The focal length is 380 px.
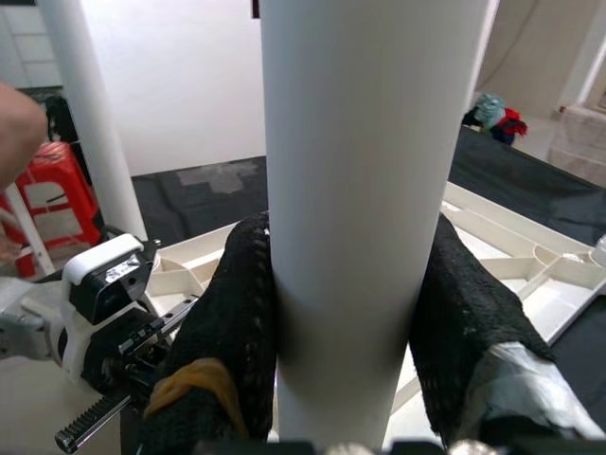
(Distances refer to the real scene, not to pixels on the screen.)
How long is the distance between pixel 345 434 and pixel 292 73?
0.077 m

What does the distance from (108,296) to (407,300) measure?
9.02 inches

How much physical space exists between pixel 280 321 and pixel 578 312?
0.505 meters

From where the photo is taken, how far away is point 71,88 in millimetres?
388

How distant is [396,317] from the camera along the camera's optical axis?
70 mm

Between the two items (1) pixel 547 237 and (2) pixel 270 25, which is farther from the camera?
(1) pixel 547 237

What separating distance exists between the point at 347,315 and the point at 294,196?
0.075 ft

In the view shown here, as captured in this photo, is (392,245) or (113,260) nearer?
(392,245)

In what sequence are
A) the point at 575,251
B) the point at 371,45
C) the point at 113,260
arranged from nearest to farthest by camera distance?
the point at 371,45 < the point at 113,260 < the point at 575,251

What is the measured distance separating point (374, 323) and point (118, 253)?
229 millimetres

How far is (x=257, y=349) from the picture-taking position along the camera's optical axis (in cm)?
6.2

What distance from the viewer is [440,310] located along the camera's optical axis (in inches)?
2.65

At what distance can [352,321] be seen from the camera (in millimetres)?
67

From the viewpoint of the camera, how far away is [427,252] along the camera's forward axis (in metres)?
0.067

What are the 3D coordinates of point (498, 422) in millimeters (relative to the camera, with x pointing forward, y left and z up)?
(63, -32, -33)

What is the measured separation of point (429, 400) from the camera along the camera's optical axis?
2.82 inches

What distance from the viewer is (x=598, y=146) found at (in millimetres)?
980

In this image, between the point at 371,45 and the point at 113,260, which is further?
the point at 113,260

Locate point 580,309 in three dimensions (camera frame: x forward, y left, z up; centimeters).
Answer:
(45.4, -33.2, -10.3)

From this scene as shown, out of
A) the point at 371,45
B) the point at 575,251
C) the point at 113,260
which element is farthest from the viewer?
the point at 575,251

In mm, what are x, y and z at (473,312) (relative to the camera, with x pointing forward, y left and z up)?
(61, -27, -14)

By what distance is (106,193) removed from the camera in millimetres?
445
